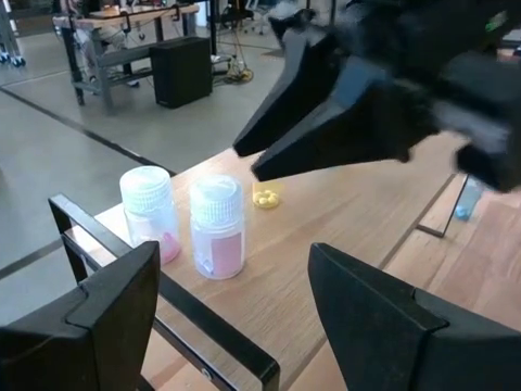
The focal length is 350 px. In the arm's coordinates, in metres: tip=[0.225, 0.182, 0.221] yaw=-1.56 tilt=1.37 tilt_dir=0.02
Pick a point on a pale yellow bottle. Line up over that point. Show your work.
Pale yellow bottle: at (268, 189)
Spot straight below the gripper: (243, 372)
Gap right in the image ≈ 0.035 m
Gap up in the image ≈ 0.175 m
Image right, in the arm's axes = (cos(yaw), sin(yaw)) = (cos(-1.56), sin(-1.56)) = (0.011, -1.000)
Image up, in the arm's axes = (-sin(yaw), cos(yaw)) = (1.000, 0.011)
Move = gap right × image right + gap up × image up = 0.035 × (0.011, -1.000) + 0.175 × (1.000, 0.011) = (0.175, -0.033) m
Goal = tip + move = (0.225, 0.182) + (0.175, -0.033) = (0.400, 0.149) m
Distance to move = √(0.175² + (-0.033)²) = 0.178 m
Lined up to begin with (within 0.02 m)? 0.178 ≥ 0.02, so no
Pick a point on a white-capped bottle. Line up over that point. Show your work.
White-capped bottle: at (145, 180)
Spot straight below the gripper: (243, 372)
Gap right in the image ≈ -0.052 m
Gap up in the image ≈ 0.107 m
Image right, in the arm's axes = (cos(yaw), sin(yaw)) = (cos(-1.56), sin(-1.56)) = (0.011, -1.000)
Image up, in the arm's axes = (-sin(yaw), cos(yaw)) = (1.000, 0.011)
Move = gap right × image right + gap up × image up = -0.052 × (0.011, -1.000) + 0.107 × (1.000, 0.011) = (0.106, 0.053) m
Goal = tip + move = (0.225, 0.182) + (0.106, 0.053) = (0.331, 0.235) m
Distance to move = √(0.106² + 0.053²) = 0.119 m
Lined up to begin with (within 0.02 m)? 0.119 ≥ 0.02, so no
